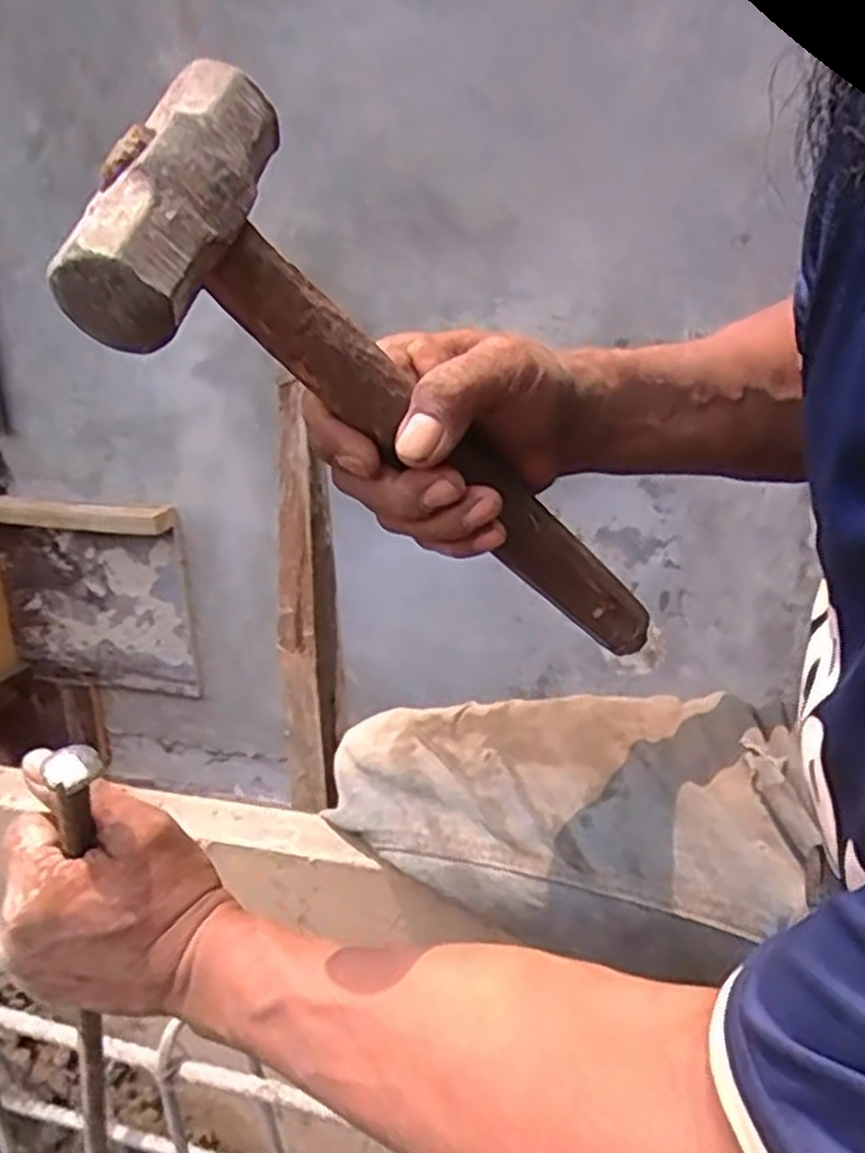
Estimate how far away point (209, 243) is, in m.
0.318
